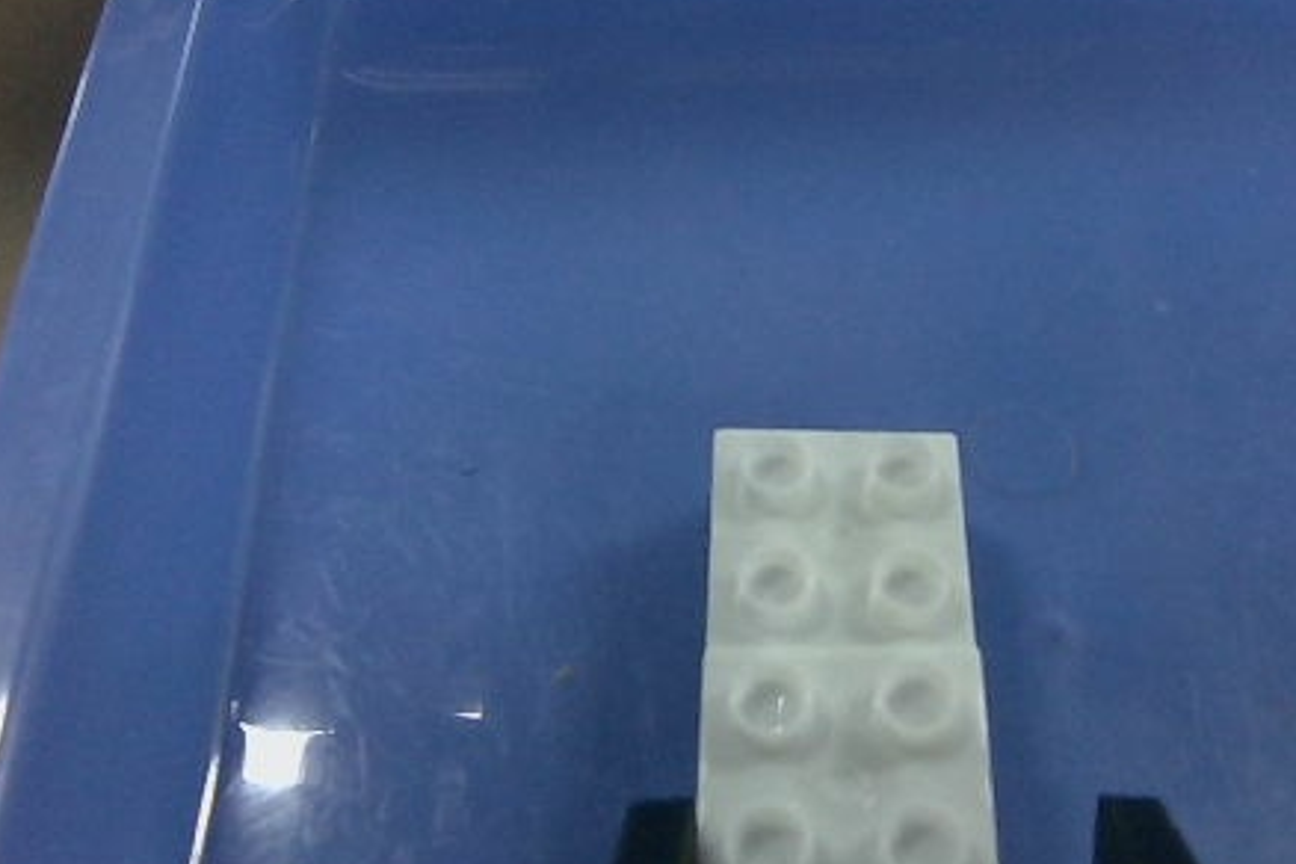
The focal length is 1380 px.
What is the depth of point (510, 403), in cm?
20.4
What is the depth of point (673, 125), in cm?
24.0
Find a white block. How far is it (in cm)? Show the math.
Position in the image: (841, 794)
Edges: (702, 704), (983, 704)
Apparent span = 983 − 702 = 281 px
Real span ≈ 3.2 cm
Depth = focal length × real span / apparent span = 1380 × 3.2 / 281 = 15.7 cm
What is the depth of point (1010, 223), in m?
0.230
